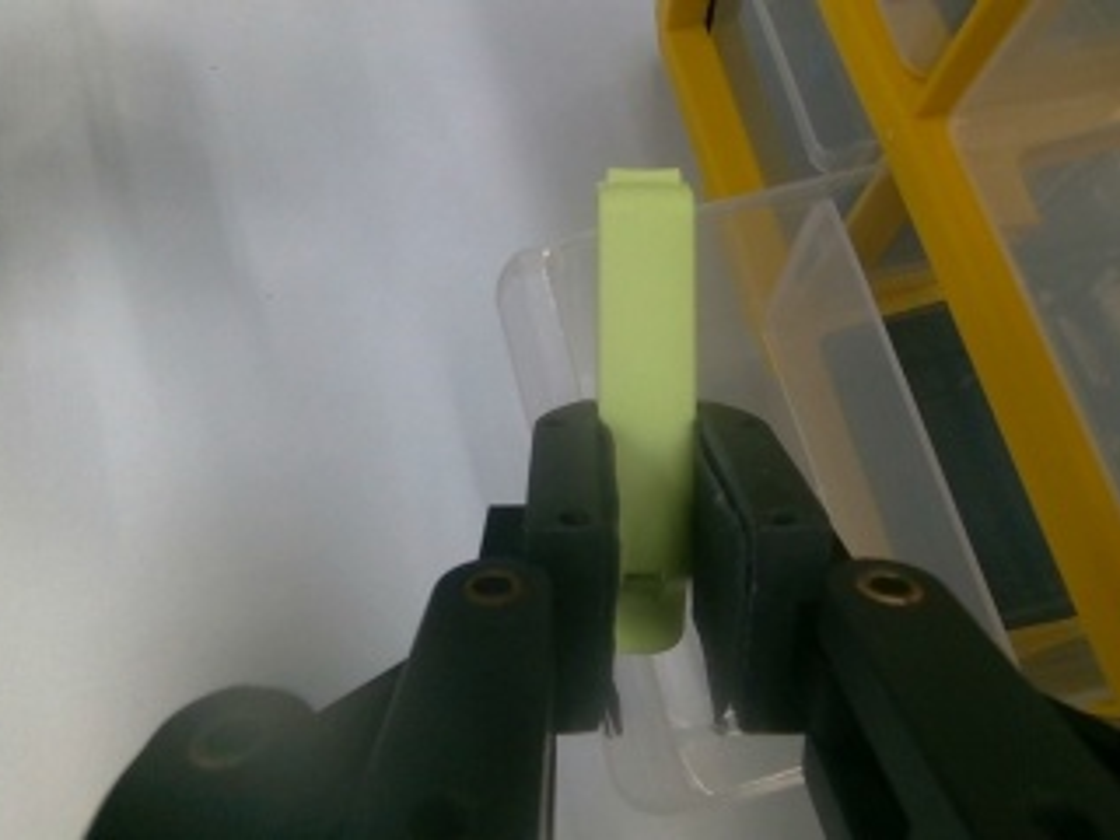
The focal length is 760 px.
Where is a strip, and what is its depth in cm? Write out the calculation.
Pixel: (645, 376)
Endpoints: (600, 411), (694, 411)
Apparent span = 694 - 600 = 94 px
Real span ≈ 1.1 cm
Distance from the camera = focal length · real span / apparent span = 760 · 1.1 / 94 = 8.9 cm
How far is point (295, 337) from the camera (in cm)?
27.3
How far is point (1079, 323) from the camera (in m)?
0.136
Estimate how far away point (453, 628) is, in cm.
6.5
